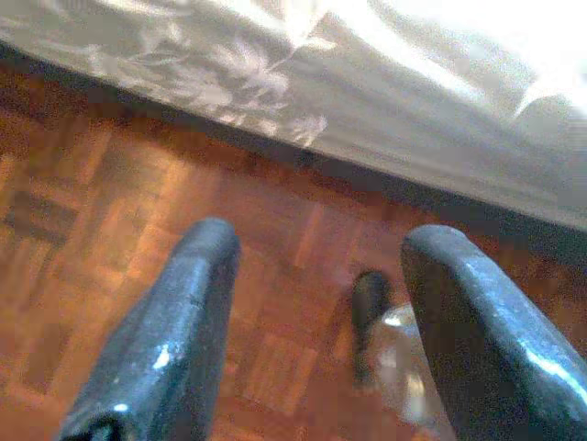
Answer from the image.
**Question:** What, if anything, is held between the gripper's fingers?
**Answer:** The gripper isn't holding anything.

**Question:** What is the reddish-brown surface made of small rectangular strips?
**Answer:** It is a wooden parquet floor.

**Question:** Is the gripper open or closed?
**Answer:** It is open.

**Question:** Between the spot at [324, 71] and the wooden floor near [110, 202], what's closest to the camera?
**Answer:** spot at [324, 71]

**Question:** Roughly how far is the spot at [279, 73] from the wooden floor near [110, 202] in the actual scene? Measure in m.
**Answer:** 0.499

